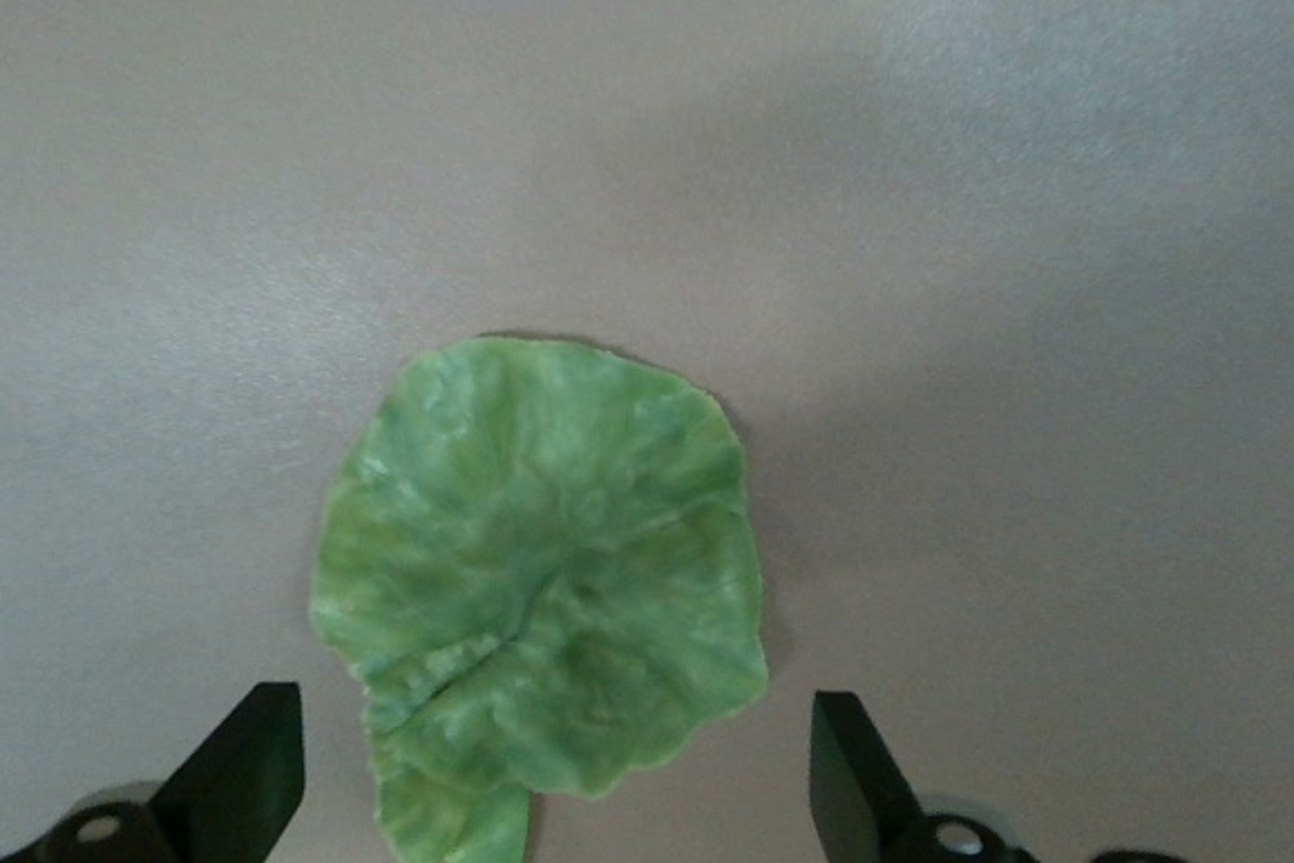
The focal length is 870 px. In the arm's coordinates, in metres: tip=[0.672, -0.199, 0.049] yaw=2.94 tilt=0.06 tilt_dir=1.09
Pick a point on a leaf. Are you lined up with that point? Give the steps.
Leaf: at (539, 575)
Spot straight below the gripper: (572, 638)
Offset right in the picture ≈ -0.007 m
Offset up in the picture ≈ 0.015 m
Picture right, in the arm's axes = (cos(yaw), sin(yaw)) = (cos(2.94), sin(2.94)) = (-0.980, 0.200)
Picture up, in the arm's axes = (-sin(yaw), cos(yaw)) = (-0.200, -0.980)
Move = offset right × picture right + offset up × picture up = -0.007 × (-0.980, 0.200) + 0.015 × (-0.200, -0.980) = (0.004, -0.016) m
Goal = tip + move = (0.672, -0.199) + (0.004, -0.016) = (0.676, -0.215) m
Length of the move = √(0.004² + (-0.016)²) = 0.016 m
Lined up (within 0.02 m)? 0.016 < 0.02, so yes
